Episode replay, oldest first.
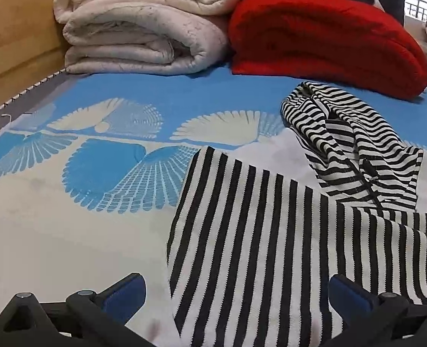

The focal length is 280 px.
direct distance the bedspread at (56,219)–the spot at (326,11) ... 715 millimeters
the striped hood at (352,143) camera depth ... 397 millimeters
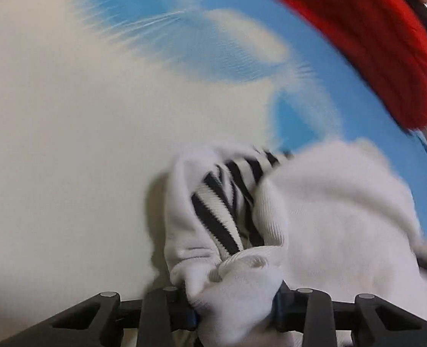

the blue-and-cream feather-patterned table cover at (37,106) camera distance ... 179 millimeters
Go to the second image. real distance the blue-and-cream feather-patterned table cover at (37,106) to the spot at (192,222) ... 149 millimeters
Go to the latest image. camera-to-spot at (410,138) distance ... 739 millimeters
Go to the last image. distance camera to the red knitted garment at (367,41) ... 628 millimeters
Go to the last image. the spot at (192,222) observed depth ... 147 millimeters
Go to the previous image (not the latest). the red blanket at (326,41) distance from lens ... 638 millimeters
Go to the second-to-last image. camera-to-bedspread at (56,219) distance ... 315 millimeters
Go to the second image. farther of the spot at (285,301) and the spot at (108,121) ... the spot at (108,121)
